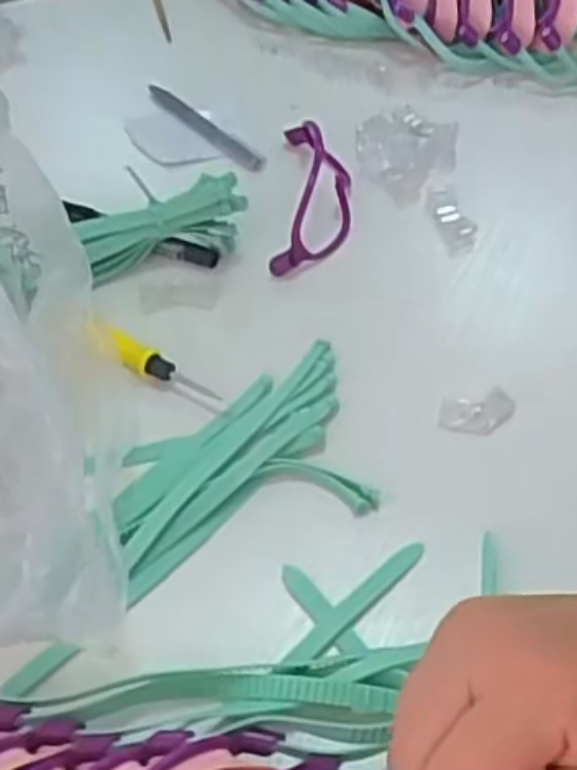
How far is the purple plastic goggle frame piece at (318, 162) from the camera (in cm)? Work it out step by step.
Endpoints: (304, 120), (287, 275)
Physical size ≈ 11.9 cm
Size in pixels = sqrt((304 - 287)^2 + (275 - 120)^2) = 156 px
Focal length ≈ 980 px
Depth = focal length * physical size / size in pixels = 980 * 11.9 / 156 = 74.8 cm
